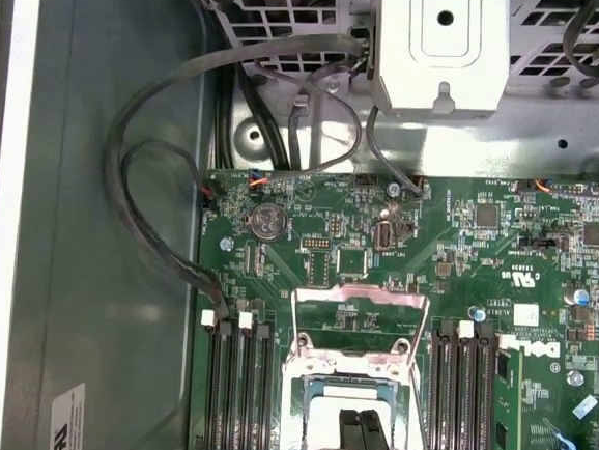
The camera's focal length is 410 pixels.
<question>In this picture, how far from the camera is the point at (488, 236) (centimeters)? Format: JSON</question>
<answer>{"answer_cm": 22.7}</answer>
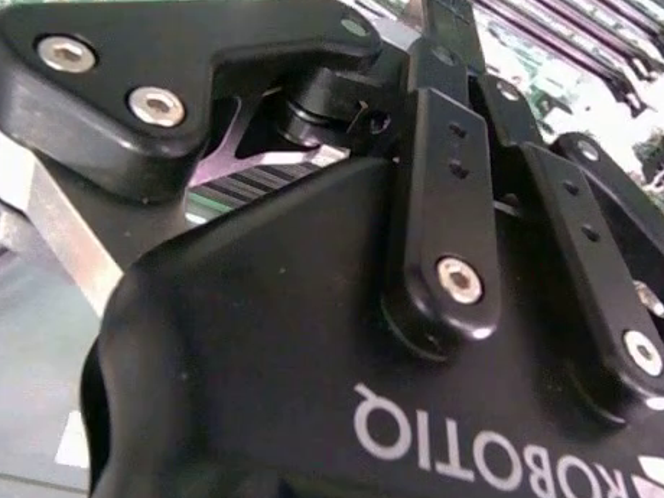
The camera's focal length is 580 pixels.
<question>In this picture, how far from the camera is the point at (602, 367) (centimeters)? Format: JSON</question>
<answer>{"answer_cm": 6.5}</answer>
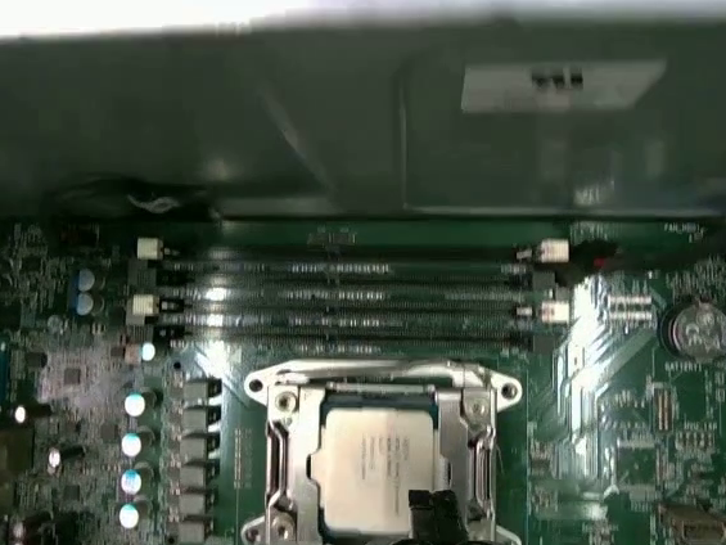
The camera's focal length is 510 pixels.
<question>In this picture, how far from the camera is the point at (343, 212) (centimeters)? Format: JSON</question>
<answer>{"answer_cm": 19.2}</answer>
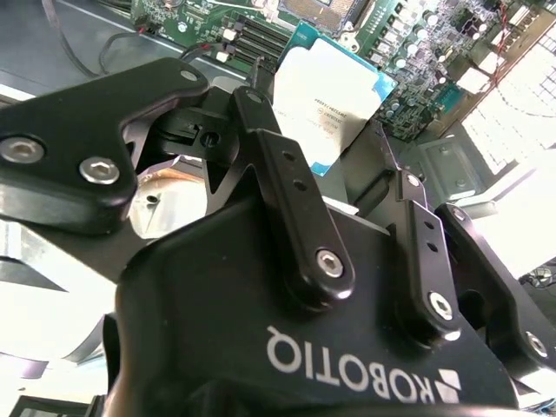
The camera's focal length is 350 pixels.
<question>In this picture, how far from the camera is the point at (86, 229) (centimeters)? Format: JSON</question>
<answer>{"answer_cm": 6.2}</answer>
